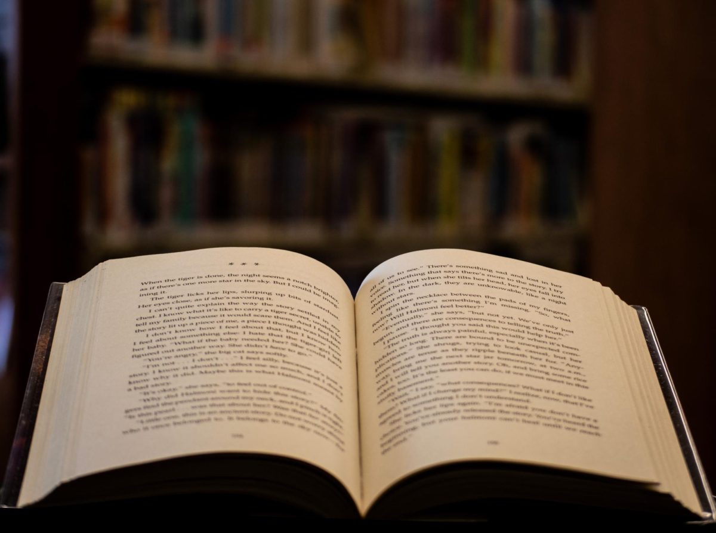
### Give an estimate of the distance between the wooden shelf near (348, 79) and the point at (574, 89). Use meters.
0.469 m

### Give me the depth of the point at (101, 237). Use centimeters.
160.2 cm

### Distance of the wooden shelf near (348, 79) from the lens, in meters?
1.759 m

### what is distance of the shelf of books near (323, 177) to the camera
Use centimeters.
176.6 cm

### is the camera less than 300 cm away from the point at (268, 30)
yes

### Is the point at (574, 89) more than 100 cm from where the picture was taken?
yes

